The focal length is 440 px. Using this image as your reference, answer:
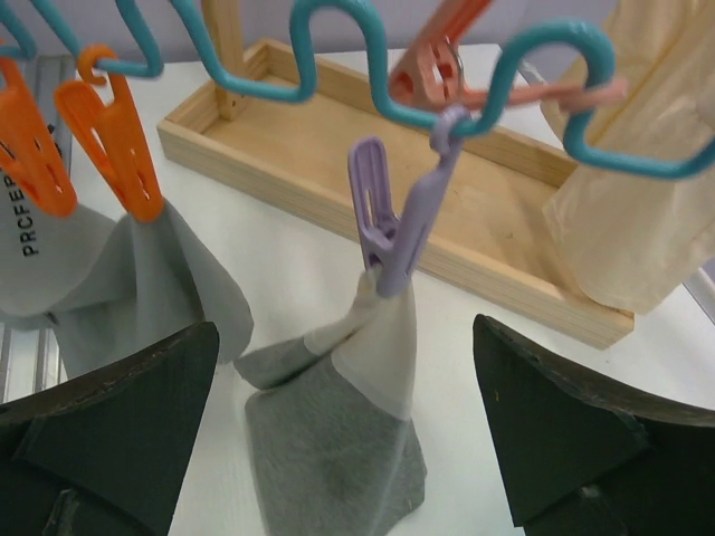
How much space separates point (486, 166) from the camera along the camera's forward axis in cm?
61.7

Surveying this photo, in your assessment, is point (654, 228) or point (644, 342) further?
point (644, 342)

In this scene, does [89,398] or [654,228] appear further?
[654,228]

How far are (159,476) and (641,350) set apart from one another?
1.734 feet

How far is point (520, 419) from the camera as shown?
0.105 metres

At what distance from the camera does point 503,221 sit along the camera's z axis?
0.564 m

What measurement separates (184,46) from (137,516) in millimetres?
740

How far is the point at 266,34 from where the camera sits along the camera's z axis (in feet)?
2.290

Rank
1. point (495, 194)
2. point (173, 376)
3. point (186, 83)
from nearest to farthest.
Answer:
1. point (173, 376)
2. point (495, 194)
3. point (186, 83)

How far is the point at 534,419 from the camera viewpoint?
96 millimetres

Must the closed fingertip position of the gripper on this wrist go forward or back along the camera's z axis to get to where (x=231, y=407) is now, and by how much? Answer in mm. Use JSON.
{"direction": "forward", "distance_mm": 252}

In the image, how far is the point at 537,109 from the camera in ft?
2.352

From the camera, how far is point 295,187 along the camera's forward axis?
0.493 metres

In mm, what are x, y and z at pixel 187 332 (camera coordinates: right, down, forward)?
(-50, 18, 129)

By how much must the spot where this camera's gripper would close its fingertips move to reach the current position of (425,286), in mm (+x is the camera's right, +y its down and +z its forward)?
(79, -2, 349)

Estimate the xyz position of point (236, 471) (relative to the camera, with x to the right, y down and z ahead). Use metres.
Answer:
(-0.105, 0.170, 0.372)

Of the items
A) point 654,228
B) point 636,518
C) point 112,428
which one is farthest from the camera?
point 654,228

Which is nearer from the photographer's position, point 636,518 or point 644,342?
point 636,518

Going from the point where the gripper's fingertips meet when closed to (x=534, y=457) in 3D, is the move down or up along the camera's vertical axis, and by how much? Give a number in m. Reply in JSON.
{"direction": "down", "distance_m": 0.022}

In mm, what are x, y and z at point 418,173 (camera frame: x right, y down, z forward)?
(79, -131, 592)

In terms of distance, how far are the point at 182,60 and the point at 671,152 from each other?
0.675 meters

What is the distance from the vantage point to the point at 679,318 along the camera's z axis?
0.518 metres

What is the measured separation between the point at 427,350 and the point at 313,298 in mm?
131

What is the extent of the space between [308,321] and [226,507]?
182 millimetres

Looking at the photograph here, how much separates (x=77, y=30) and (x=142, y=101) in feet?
0.493

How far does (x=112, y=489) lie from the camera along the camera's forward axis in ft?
0.287

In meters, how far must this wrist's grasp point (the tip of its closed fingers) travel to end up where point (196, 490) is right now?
0.296
